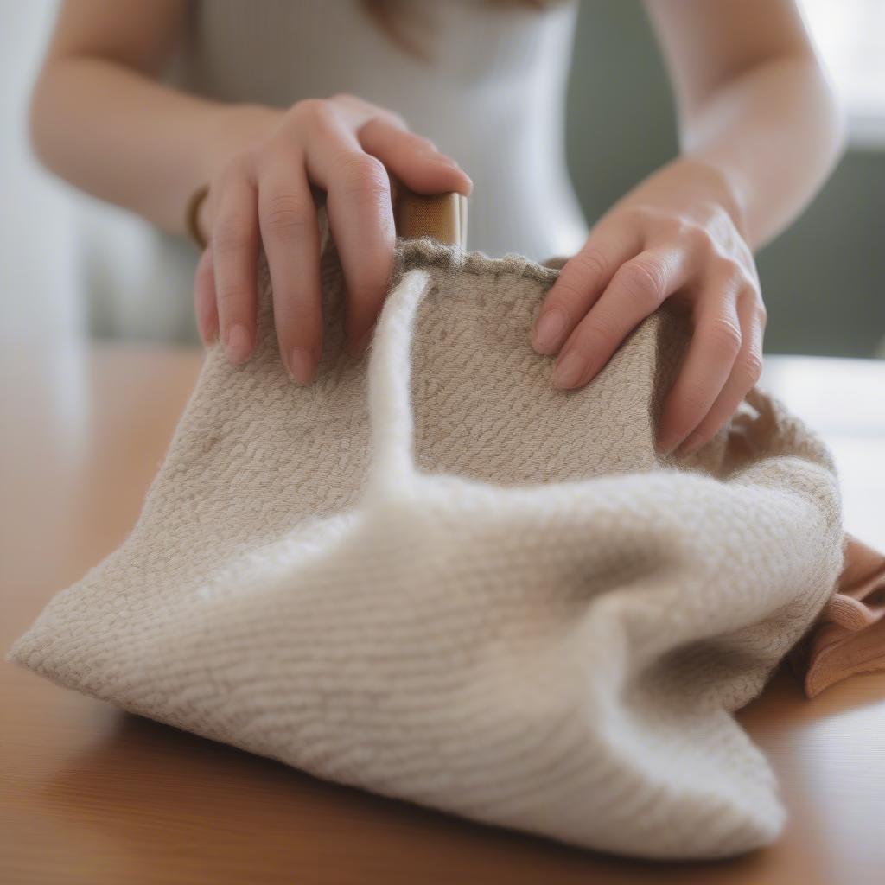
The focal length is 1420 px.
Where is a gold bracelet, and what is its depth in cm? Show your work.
Position in the image: (194, 214)
Opposite edges: (197, 187), (200, 249)
Span in pixels = √((200 − 197)² + (249 − 187)²) = 62 px
Physical span ≈ 3.5 cm
Depth = focal length × physical span / span in pixels = 1420 × 3.5 / 62 = 80.2 cm
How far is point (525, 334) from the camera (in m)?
0.62
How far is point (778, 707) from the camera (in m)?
0.57
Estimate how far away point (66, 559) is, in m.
0.72
